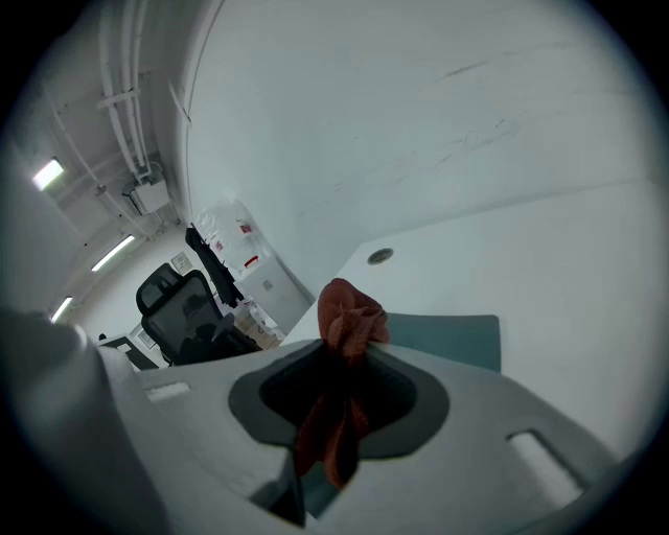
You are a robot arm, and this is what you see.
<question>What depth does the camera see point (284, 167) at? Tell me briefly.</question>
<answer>Estimated at 54.9cm.</answer>
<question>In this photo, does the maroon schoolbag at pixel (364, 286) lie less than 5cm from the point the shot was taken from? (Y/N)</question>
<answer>No maroon schoolbag in view, so I can't say.</answer>
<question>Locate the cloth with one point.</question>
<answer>(350, 320)</answer>
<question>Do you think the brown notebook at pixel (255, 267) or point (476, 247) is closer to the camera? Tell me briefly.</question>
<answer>No brown notebook in view, so I can't say.</answer>
